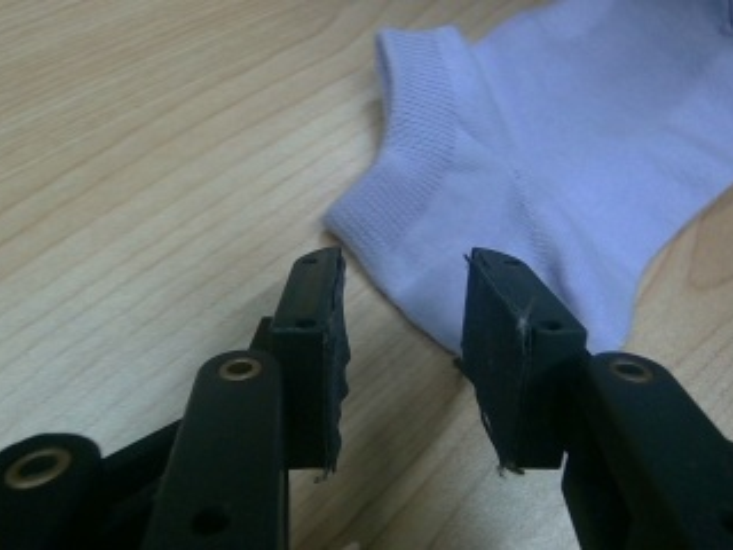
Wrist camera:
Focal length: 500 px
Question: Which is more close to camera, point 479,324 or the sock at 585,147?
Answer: point 479,324

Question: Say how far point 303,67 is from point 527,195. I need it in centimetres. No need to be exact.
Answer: 8 centimetres

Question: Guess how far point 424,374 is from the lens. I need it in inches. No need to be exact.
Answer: 4 inches

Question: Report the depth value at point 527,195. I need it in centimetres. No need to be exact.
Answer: 13 centimetres

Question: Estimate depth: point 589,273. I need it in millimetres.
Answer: 117 millimetres

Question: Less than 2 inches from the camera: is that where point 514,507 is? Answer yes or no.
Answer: no

